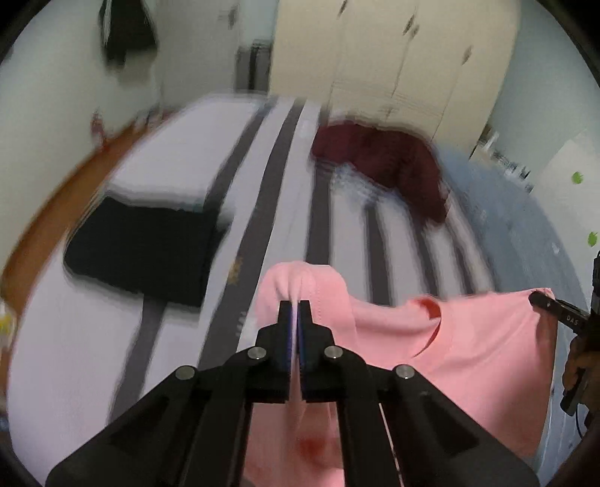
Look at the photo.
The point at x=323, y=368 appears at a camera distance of 0.073 m.
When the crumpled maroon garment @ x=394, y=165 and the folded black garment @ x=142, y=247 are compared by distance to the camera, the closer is the folded black garment.
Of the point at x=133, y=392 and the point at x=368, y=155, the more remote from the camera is the point at x=368, y=155.
